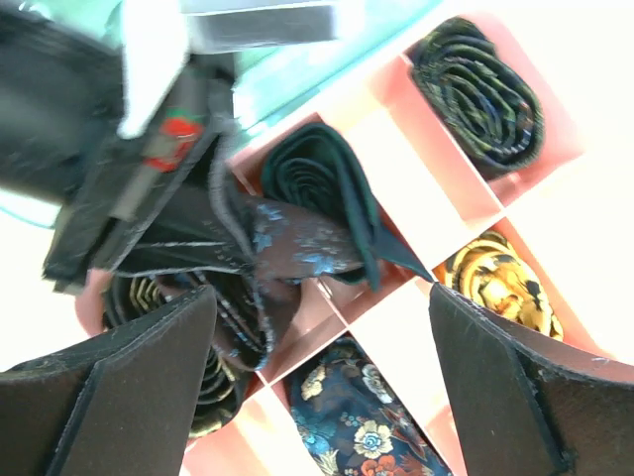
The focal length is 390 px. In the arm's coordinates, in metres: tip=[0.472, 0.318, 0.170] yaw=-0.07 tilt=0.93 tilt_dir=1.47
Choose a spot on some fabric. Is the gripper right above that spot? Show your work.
Fabric: at (489, 109)
Spot straight below the gripper: (317, 284)
Error right in the picture ≈ 0.114 m
Error up in the picture ≈ 0.112 m
Picture right, in the arm's axes = (cos(yaw), sin(yaw)) = (cos(-0.07), sin(-0.07)) = (0.998, -0.070)
Picture up, in the arm's axes = (-sin(yaw), cos(yaw)) = (0.070, 0.998)
Move = error right × picture right + error up × picture up = 0.114 × (0.998, -0.070) + 0.112 × (0.070, 0.998) = (0.122, 0.104) m
New position = tip + move = (0.472, 0.318) + (0.122, 0.104) = (0.594, 0.422) m
Distance to move = √(0.122² + 0.104²) = 0.160 m
Lined up (within 0.02 m)? 0.160 ≥ 0.02, so no
